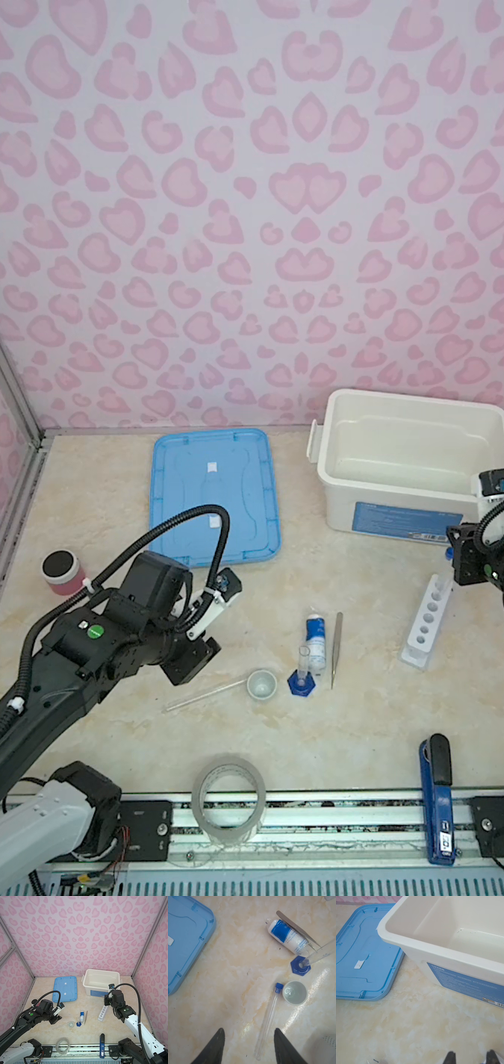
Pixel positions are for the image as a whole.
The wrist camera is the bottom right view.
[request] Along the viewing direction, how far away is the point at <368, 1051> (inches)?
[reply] It's roughly 14.7 in from the lens.
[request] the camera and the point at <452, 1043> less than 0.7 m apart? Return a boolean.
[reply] true
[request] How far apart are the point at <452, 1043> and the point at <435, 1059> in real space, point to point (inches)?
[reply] Somewhere around 1.6 in.
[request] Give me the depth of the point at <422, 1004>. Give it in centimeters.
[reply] Maybe 37.5 cm.
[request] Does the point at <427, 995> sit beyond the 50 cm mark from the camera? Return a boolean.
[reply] false
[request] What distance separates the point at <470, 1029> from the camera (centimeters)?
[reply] 30.5 cm, roughly.
